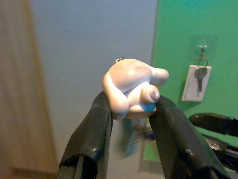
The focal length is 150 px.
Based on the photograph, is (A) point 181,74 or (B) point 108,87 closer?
(B) point 108,87

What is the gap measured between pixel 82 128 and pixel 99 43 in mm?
318

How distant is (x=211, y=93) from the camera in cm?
35.2

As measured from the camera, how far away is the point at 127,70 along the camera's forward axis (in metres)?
0.087

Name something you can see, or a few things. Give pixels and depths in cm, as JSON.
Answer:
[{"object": "keys", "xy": [131, 87], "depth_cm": 8.7}]

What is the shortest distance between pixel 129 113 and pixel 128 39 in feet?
0.933

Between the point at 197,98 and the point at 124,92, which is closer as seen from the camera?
the point at 124,92

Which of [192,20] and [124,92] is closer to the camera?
[124,92]

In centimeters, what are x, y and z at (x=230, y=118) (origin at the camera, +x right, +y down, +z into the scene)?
(14.7, 3.7, 20.7)

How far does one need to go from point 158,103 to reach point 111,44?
291 millimetres

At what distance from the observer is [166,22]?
12.32 inches

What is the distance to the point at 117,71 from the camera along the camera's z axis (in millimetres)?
89

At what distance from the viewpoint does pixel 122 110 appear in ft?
0.268

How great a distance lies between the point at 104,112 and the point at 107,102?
1.1cm

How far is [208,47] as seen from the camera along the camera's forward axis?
0.319 m

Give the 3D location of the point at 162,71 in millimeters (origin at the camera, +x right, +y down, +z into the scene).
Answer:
(27, -13, 102)

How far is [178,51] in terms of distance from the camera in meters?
0.329

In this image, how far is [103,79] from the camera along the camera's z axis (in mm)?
93
